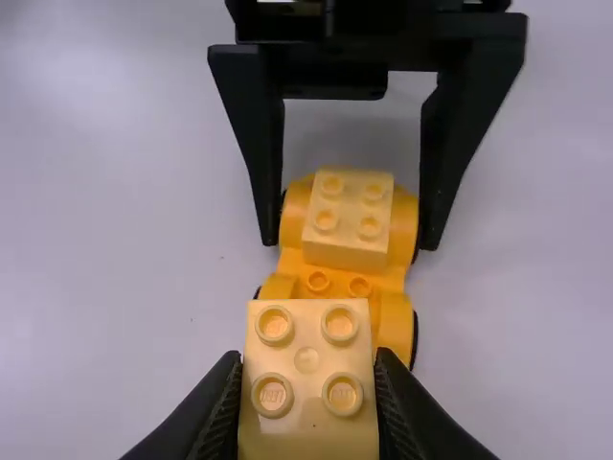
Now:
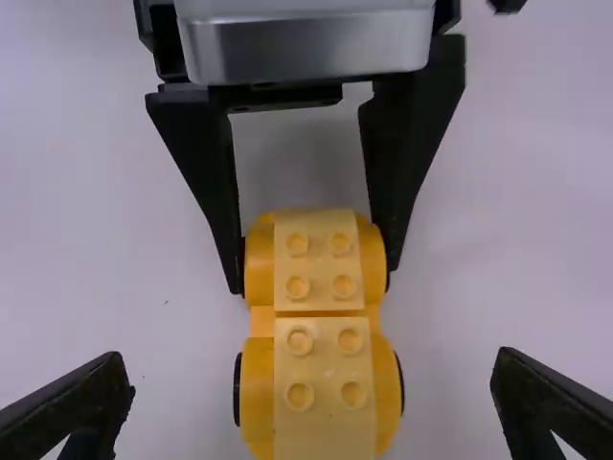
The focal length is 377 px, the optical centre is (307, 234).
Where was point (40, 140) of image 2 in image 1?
[141, 118]
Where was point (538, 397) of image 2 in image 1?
on the gripper
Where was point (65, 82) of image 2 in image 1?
[169, 76]
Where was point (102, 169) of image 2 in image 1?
[188, 144]
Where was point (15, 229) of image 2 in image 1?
[108, 184]
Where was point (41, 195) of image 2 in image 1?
[134, 160]
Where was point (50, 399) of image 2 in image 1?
on the gripper
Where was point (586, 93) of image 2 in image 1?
out of view
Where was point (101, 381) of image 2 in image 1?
on the gripper
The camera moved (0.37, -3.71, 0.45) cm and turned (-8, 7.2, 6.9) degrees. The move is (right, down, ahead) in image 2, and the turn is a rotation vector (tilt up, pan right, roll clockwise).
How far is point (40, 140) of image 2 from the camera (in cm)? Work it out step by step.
Match in image 1: (141, 118)
Lens distortion: small
Corrected for the turn = (141, 118) rotated by (8, -7.2, -6.9) degrees = (51, 74)
Parallax in y = 74 - 140 = -66 px
Pixels from centre = 74 - 234 = -160 px
Depth = (focal length * move down - pixels from centre * move ahead) / parallax = (377 * (-3.71) - (-160) * 0.45) / (-66) = (-1398.67 - (-72)) / (-66) = -1326.67 / (-66) = 20.1 cm
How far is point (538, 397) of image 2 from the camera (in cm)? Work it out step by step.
Match in image 1: it moves with the camera, so can't triangulate
Depth by eye ≈ 7.6 cm
